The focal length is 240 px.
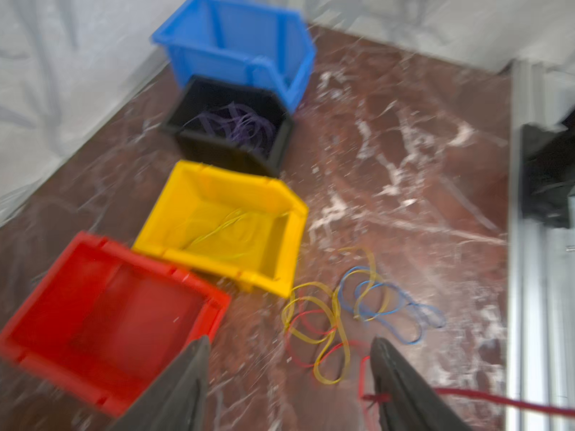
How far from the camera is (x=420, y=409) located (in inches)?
2.43

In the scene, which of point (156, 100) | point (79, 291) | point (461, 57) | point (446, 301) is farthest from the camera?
point (461, 57)

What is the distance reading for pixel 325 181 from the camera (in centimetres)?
40.6

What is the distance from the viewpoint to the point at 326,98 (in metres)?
0.494

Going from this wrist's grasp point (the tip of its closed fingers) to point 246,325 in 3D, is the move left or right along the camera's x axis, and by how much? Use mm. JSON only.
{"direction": "left", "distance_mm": 53}

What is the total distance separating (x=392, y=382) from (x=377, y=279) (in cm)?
27.9

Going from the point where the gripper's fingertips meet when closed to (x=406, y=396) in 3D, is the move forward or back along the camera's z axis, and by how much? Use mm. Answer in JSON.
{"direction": "back", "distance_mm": 28}

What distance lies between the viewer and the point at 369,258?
13.73 inches

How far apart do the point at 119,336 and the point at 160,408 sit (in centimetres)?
30.7

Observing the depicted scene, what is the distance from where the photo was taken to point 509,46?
0.547 metres

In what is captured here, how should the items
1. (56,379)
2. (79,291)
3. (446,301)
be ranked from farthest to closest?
(446,301) > (79,291) > (56,379)

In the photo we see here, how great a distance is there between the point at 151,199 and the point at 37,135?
223 millimetres

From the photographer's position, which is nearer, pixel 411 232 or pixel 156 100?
pixel 411 232

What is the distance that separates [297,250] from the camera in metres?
0.323

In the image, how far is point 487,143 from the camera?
0.447 m

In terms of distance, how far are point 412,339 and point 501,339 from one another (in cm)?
11.4

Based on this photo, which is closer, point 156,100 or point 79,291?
point 79,291

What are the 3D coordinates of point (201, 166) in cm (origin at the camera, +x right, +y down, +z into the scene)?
(-11.6, -6.2, 32.4)

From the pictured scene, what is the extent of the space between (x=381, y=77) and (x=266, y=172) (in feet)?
1.192

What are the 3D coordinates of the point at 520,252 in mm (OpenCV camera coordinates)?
(343, 51, 354)

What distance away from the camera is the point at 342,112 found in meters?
0.477

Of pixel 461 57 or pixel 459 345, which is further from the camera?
pixel 461 57

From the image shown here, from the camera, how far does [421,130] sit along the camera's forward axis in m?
0.459

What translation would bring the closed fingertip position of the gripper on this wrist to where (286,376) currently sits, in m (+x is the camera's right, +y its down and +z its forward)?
(-0.001, 0.128, 0.190)

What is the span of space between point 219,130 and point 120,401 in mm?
381

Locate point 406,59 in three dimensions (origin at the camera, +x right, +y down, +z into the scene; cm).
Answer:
(27.4, -33.7, 55.4)

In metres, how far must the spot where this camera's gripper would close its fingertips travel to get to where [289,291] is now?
0.205
